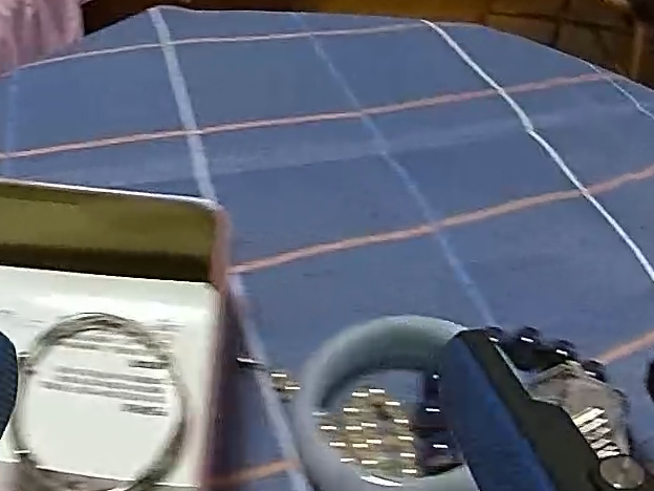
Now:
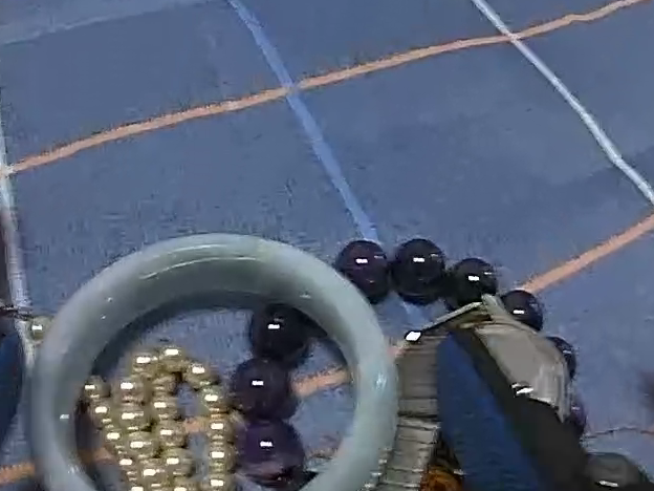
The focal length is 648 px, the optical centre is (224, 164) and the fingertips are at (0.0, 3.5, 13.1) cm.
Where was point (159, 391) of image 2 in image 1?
[366, 417]
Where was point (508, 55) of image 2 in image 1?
[583, 205]
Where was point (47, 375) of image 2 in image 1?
[298, 405]
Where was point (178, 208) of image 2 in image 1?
[365, 302]
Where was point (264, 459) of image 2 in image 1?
[436, 455]
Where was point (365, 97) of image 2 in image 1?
[486, 234]
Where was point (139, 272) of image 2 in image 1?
[361, 338]
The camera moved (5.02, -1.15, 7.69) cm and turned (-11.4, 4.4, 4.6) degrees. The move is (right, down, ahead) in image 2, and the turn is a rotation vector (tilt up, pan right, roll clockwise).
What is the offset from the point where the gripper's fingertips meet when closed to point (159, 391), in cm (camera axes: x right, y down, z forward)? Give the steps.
Same point in image 1: (366, 417)
Lens distortion: too large to triangulate
Depth ≈ 13.3 cm
Right of the camera ≈ -1.4 cm
Down from the camera ≈ 4.9 cm
From the fingertips = (right, down, depth) − fingertips = (-1.4, 4.9, 13.3) − (0.0, 3.5, 13.1) = (-1.4, 1.4, 0.2) cm
Is that point where the fingertips would close? maybe
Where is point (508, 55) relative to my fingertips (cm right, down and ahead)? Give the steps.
Same point in image 1: (583, 205)
Lens distortion: too large to triangulate
Depth ≈ 21.5 cm
Right of the camera ≈ 10.2 cm
Down from the camera ≈ -4.0 cm
From the fingertips = (right, down, depth) − fingertips = (10.2, -4.0, 21.5) − (0.0, 3.5, 13.1) = (10.2, -7.5, 8.4) cm
Is that point where the fingertips would close? no
